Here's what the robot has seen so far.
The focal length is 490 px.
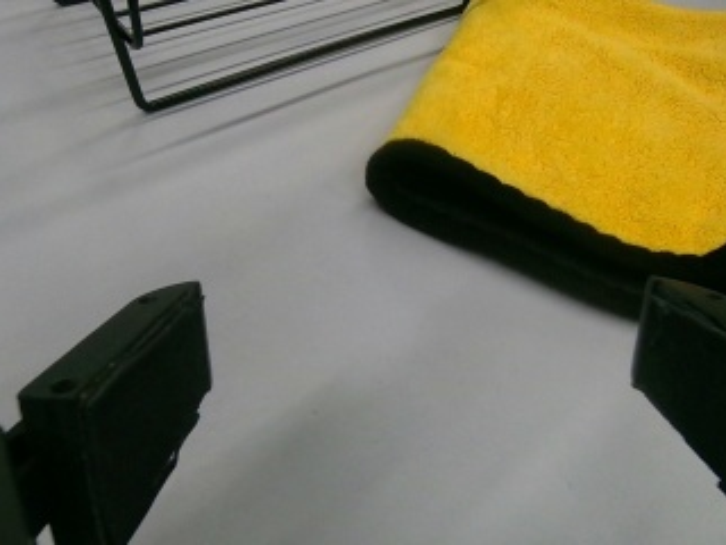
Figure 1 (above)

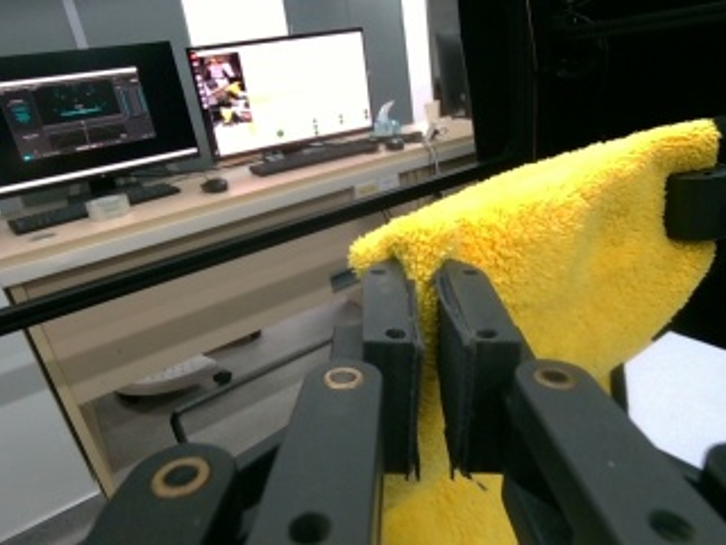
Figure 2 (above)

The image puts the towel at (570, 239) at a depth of 5.7 inches.
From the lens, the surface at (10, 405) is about 45.4 inches away.
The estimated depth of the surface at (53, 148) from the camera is 56.1 inches.
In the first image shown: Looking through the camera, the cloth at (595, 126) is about 8.1 inches away.
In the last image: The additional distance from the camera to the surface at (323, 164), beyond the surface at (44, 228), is 13.0 inches.
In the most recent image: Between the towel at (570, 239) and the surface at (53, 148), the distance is 64.2 inches.
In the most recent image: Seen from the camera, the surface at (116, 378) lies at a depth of 51.5 inches.
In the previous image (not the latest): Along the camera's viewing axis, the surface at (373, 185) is 7.1 inches out.
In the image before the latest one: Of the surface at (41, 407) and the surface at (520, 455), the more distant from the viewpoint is the surface at (520, 455).
